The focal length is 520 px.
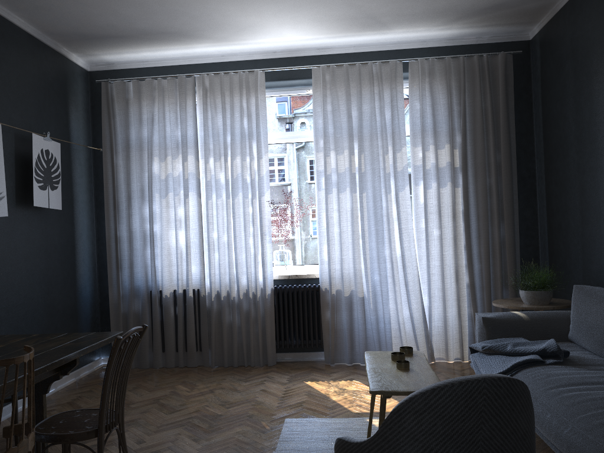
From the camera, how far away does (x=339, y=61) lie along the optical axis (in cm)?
504

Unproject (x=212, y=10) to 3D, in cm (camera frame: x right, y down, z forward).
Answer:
(-71, -176, 410)

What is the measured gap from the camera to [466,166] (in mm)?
4732

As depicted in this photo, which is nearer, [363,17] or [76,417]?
[76,417]

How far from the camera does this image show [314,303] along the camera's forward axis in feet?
16.1

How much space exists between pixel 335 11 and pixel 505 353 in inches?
114

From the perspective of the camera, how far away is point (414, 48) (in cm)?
498

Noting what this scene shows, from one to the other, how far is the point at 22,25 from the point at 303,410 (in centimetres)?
366

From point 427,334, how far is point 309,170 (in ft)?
6.41

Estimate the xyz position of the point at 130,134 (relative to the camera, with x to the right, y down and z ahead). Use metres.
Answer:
(-1.66, -0.97, 5.06)

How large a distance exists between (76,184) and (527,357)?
4080mm

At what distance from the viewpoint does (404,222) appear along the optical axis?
4760mm

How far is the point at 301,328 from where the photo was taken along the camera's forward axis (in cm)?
491

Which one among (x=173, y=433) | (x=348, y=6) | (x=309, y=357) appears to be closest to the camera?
(x=173, y=433)

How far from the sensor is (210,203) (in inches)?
194

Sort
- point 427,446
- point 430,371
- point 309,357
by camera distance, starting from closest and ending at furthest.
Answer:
1. point 427,446
2. point 430,371
3. point 309,357

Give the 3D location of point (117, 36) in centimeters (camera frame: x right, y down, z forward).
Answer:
(-160, -172, 453)

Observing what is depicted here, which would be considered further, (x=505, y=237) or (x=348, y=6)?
(x=505, y=237)

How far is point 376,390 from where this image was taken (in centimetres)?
219

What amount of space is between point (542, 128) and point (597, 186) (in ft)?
3.70

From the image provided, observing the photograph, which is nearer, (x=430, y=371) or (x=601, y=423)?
(x=601, y=423)

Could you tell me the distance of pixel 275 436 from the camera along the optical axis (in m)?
3.16

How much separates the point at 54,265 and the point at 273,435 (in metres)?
2.53
